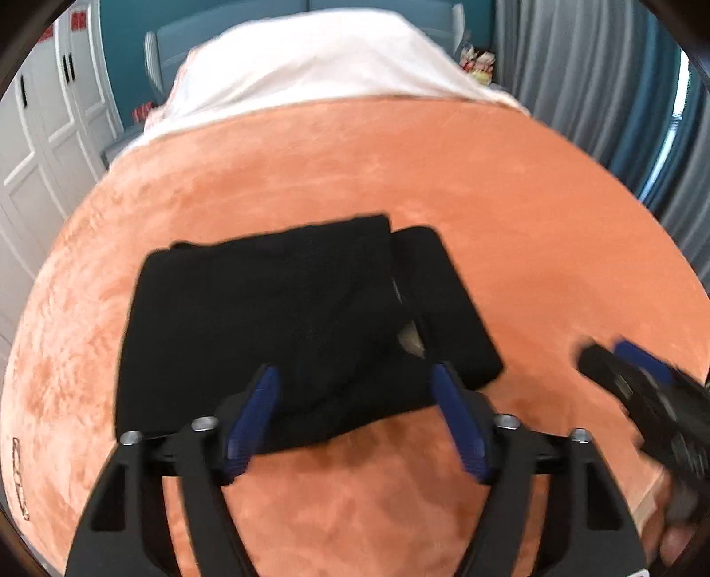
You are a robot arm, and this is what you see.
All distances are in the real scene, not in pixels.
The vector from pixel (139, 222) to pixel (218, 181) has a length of 0.175 m.
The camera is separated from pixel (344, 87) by 0.746 m.
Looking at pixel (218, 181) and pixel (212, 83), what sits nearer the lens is pixel (218, 181).
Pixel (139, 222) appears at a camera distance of 0.375 m.
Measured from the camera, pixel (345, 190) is 0.387 m away.
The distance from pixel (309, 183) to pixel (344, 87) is 0.653 m.
